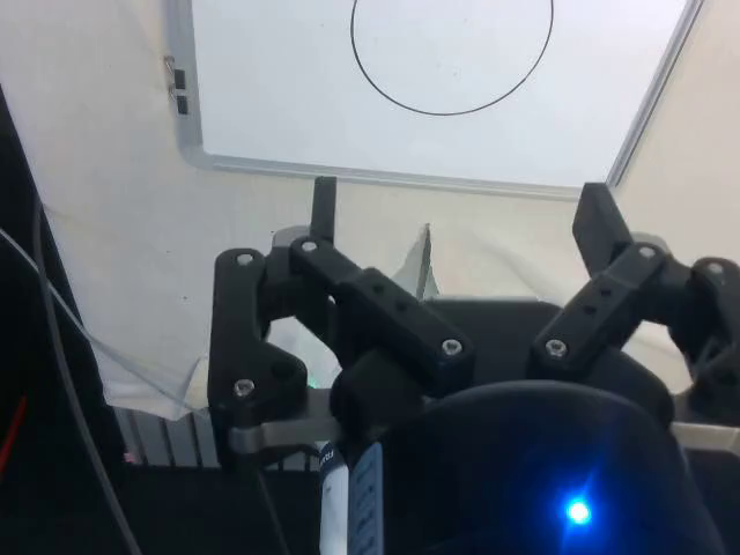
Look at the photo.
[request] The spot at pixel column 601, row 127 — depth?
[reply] 59.9 cm
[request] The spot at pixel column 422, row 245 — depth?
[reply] 70.7 cm
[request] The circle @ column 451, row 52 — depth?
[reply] 54.8 cm
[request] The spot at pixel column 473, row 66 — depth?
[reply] 55.7 cm
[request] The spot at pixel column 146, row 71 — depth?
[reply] 57.1 cm
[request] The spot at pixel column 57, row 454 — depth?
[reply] 106.4 cm
